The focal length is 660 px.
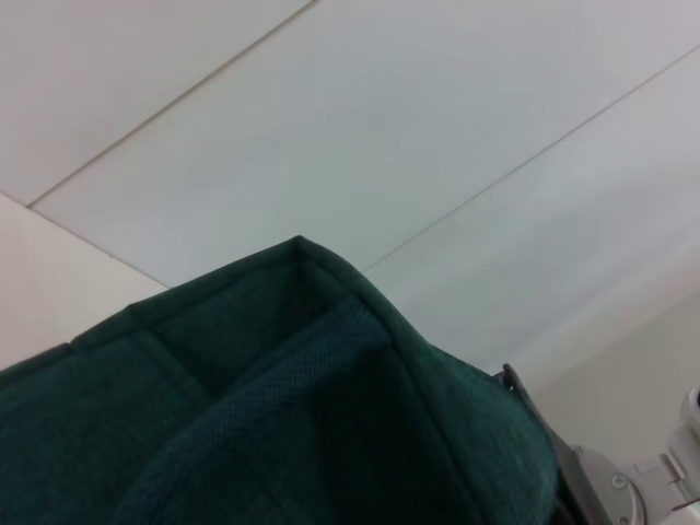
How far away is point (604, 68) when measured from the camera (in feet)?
2.249

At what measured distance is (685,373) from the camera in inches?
64.41

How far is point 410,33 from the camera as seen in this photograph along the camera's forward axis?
52.5 cm

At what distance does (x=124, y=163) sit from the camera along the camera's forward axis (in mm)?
501

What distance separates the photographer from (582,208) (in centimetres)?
93.3

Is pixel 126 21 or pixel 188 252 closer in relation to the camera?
pixel 126 21

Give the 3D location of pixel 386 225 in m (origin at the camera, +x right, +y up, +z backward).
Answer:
(0.048, 0.044, -0.734)

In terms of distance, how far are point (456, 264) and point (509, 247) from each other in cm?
8.8

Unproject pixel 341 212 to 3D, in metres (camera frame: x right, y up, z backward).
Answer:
(-0.001, 0.054, -0.675)

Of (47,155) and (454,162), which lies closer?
(47,155)

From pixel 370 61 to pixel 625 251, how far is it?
0.793 meters

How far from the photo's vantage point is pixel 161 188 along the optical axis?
1.767ft

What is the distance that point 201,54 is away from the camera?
0.457 meters

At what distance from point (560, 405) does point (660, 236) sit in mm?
635

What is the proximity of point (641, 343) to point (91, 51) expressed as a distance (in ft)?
5.184

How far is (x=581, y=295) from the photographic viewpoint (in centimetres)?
123.8

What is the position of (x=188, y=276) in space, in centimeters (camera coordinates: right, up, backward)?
(-15.0, -1.0, -64.9)

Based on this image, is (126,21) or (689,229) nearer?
(126,21)

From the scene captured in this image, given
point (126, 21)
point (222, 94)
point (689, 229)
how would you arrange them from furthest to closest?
point (689, 229)
point (222, 94)
point (126, 21)

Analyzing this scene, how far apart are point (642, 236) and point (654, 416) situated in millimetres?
678

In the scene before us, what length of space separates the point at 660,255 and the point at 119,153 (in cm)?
109.5

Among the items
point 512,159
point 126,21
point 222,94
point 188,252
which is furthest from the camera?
point 512,159

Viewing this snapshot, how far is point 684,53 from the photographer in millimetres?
734
